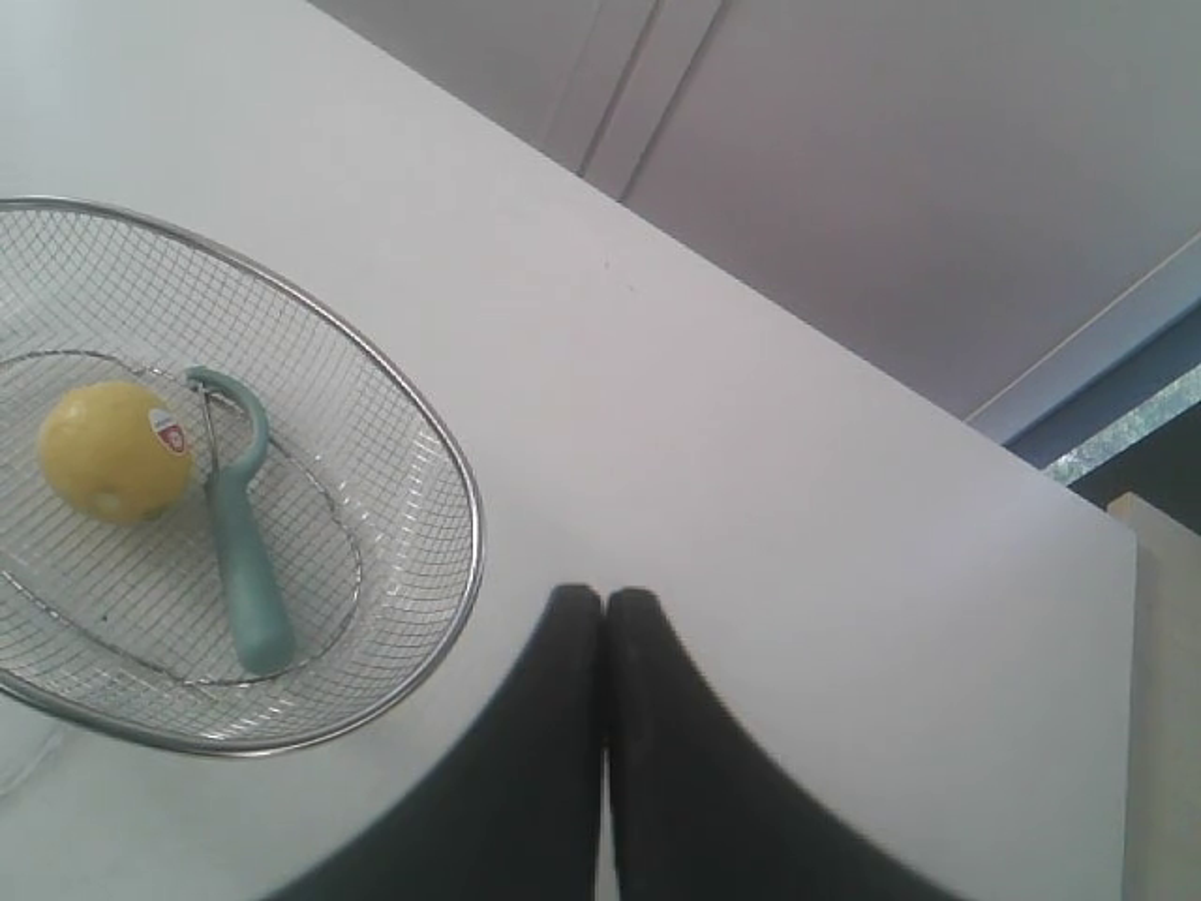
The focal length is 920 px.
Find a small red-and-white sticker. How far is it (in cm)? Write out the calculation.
Pixel: (169, 430)
Opposite edges: (152, 409), (183, 451)
Apparent size = sqrt((183 - 152)**2 + (451 - 409)**2) = 52 px
True size ~ 2.3 cm
Distance = focal length * true size / apparent size = 920 * 2.3 / 52 = 40.7 cm
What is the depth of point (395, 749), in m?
0.431
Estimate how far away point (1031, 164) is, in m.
0.984
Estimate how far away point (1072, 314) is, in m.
1.094
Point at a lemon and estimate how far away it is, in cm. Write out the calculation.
Pixel: (115, 455)
Opposite edges: (94, 386), (133, 521)
Apparent size = sqrt((133 - 94)**2 + (521 - 386)**2) = 141 px
True size ~ 6.2 cm
Distance = focal length * true size / apparent size = 920 * 6.2 / 141 = 40.5 cm
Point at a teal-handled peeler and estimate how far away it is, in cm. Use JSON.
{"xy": [265, 639], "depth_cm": 41.6}
